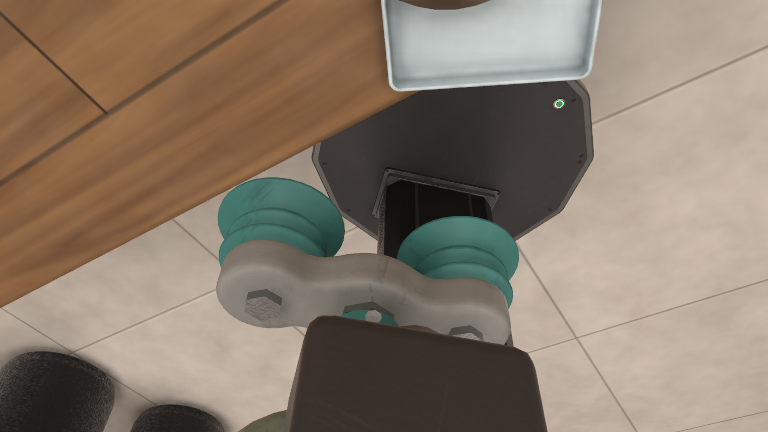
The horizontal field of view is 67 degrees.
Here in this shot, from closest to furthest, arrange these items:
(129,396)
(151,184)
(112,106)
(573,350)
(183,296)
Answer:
(112,106) < (151,184) < (183,296) < (573,350) < (129,396)

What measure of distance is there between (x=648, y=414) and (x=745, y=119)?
1.36m

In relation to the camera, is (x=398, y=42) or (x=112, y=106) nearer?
(x=398, y=42)

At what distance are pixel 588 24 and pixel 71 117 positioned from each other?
0.39 m

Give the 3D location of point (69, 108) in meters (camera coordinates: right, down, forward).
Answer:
(-0.245, -0.084, 0.452)

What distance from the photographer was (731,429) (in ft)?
7.64

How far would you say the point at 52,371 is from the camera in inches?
79.83

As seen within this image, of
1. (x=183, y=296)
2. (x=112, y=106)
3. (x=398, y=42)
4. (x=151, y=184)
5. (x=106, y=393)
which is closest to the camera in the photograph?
(x=398, y=42)

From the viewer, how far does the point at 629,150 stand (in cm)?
144.8

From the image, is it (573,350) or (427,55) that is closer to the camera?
(427,55)

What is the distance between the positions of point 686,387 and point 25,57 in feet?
7.62

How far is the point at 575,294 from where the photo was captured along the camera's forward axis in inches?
71.40

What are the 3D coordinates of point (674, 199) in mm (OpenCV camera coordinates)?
(775, -44, 1548)

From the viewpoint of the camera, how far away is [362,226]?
51.16 inches

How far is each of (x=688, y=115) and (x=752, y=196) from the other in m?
0.35

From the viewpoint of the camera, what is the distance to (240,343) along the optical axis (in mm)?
2037

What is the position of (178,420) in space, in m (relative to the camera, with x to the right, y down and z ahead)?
(-0.798, 0.794, 2.254)

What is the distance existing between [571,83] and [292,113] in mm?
744

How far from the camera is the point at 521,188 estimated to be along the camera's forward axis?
1213 mm

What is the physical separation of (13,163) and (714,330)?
2041mm

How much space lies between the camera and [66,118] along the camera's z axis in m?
0.46

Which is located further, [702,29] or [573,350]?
[573,350]

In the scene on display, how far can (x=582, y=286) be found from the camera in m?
1.79
